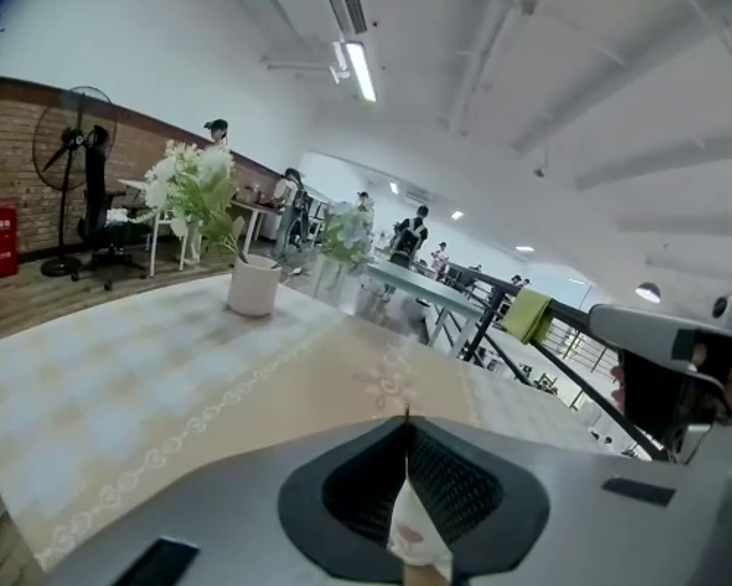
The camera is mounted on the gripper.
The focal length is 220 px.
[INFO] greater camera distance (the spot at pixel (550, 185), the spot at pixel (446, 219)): spot at pixel (446, 219)
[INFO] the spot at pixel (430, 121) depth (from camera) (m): 3.4
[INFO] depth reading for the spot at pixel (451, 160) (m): 3.6
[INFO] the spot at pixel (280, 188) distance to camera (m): 4.1
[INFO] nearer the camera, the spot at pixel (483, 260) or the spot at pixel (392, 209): spot at pixel (483, 260)
